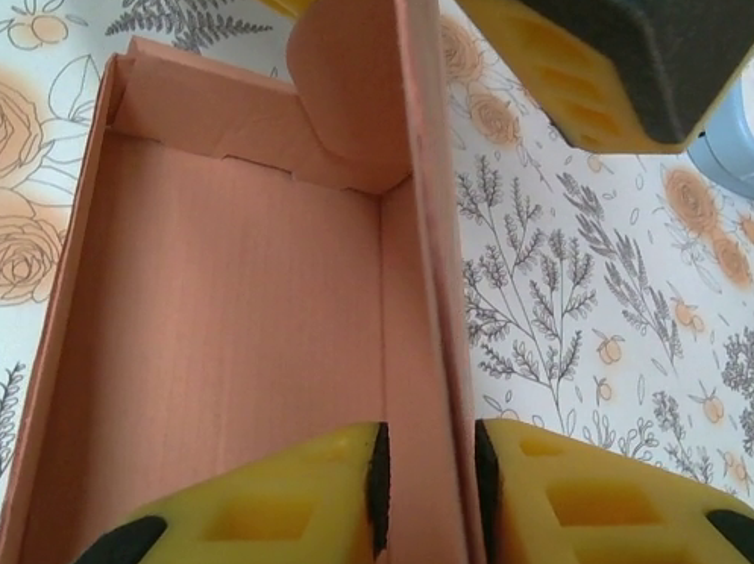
**Are the gripper and the salmon-pink cardboard box at (257, 297) aligned to within 4 cm? Return a boolean.**
false

**How far forward of the tool tip is the salmon-pink cardboard box at (257, 297), along the tool axis? Reply in plain English.**
Looks like 9 cm.

